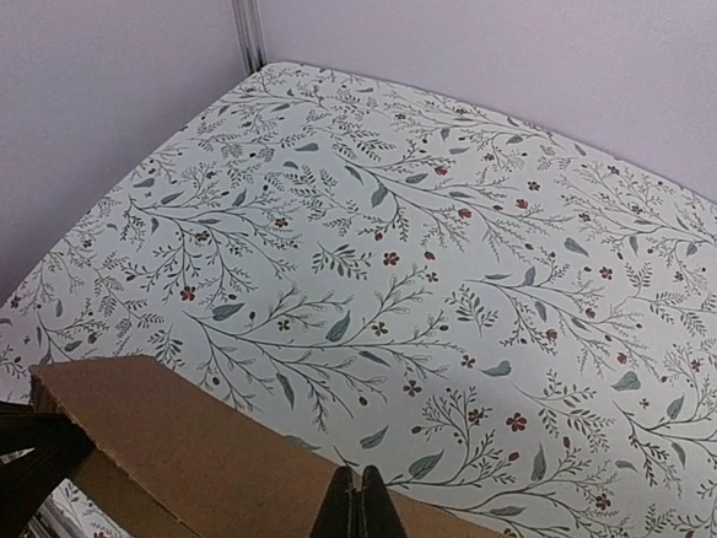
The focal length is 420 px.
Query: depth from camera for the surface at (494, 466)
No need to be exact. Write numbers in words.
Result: two hundred ninety-four millimetres
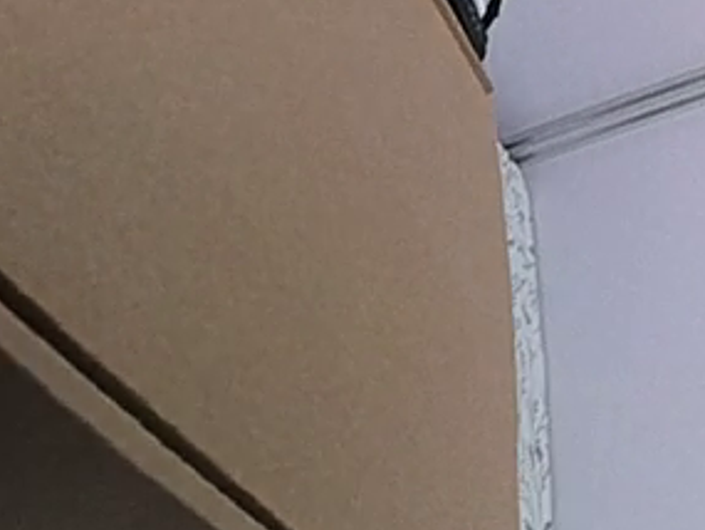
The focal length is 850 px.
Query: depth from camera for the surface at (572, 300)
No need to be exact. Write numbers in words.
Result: nine hundred nineteen millimetres
